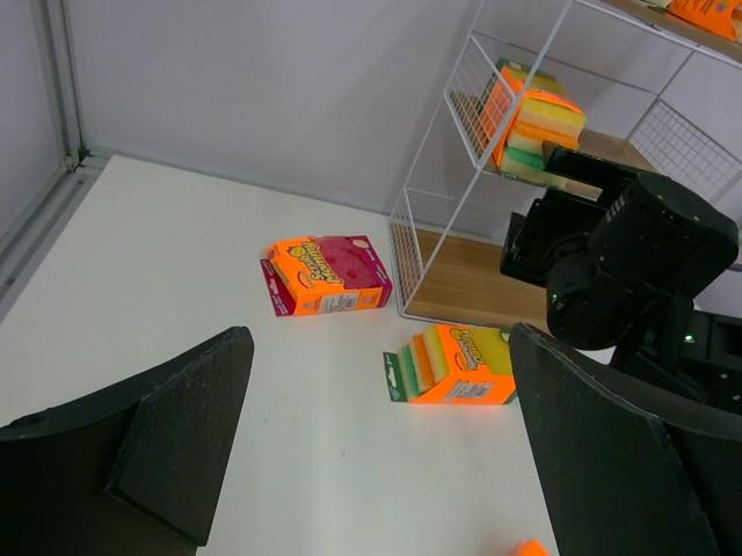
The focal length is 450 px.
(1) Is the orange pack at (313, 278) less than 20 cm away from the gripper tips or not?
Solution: no
